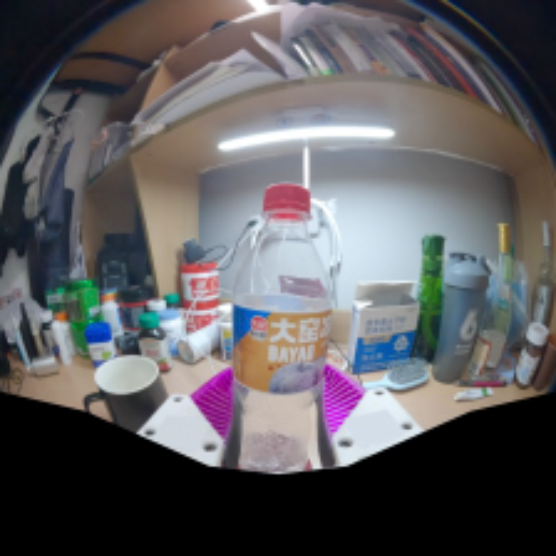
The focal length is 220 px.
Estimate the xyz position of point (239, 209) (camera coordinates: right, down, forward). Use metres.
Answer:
(-0.135, -0.228, 0.706)

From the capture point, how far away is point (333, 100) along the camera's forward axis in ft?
0.785

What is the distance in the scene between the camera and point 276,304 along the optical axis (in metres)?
0.094

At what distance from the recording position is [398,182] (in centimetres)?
50.4

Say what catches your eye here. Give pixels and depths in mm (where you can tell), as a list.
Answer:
- grey tumbler (462, 318)
- blue-and-white box (385, 331): 340 mm
- red-and-white can (199, 289): 513 mm
- dark green bottle (430, 294): 340 mm
- clear plastic water bottle (284, 311)
- white mug (125, 388)

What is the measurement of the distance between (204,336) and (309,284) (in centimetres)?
38.0

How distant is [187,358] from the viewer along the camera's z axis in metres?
0.391

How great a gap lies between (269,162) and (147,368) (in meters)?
0.663

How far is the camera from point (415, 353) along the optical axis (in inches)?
14.21

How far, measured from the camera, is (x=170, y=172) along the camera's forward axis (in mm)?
480

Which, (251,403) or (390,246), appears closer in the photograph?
(251,403)

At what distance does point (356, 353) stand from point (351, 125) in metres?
0.416

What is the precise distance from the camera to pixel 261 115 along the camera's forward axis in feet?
0.962

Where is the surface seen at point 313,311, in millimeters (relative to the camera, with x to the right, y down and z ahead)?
(16, 16, 97)

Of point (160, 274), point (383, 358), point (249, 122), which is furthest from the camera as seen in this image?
point (160, 274)

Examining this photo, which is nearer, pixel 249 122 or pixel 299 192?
pixel 299 192

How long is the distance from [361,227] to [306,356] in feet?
1.808

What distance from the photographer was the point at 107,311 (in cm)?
38.3
